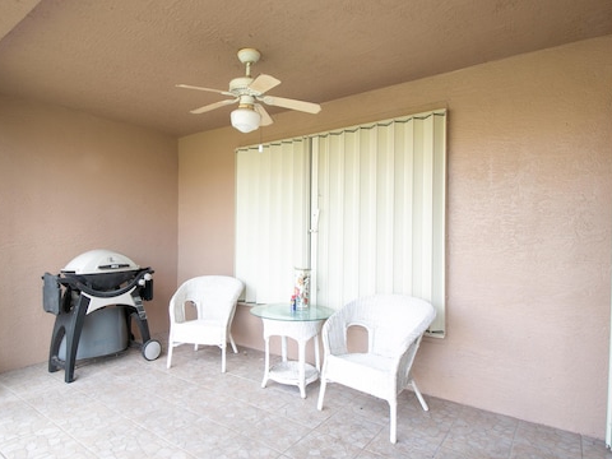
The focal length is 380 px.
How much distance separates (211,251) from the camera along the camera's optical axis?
15.1ft

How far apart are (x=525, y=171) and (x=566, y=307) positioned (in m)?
0.98

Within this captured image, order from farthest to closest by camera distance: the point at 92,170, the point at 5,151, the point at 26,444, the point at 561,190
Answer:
the point at 92,170 > the point at 5,151 > the point at 561,190 > the point at 26,444

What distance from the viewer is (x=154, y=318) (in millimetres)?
4625

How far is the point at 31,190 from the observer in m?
3.49

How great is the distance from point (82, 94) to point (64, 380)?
263 cm

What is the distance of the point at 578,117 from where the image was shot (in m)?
2.75

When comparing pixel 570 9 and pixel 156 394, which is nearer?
pixel 570 9

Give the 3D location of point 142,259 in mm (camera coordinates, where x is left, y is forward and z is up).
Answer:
(2043, 4472, -374)

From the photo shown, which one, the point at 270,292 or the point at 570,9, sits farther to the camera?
the point at 270,292

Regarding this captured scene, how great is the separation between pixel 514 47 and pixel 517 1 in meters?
0.60

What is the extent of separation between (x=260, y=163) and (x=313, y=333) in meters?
1.97

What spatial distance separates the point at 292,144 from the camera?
3.92 m

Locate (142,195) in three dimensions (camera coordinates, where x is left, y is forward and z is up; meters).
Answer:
(2.04, 4.49, 0.42)

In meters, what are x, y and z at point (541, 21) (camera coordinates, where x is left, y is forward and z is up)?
(-1.40, 2.47, 1.25)

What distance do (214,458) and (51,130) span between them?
3.48 m

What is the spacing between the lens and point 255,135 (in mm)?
4277

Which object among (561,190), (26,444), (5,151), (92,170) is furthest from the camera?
(92,170)

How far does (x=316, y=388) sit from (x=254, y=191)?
84.1 inches

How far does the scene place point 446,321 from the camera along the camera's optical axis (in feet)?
10.2

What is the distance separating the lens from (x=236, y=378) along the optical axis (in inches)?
134

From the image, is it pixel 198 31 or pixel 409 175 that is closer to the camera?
pixel 198 31

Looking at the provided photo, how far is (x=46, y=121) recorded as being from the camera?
360cm
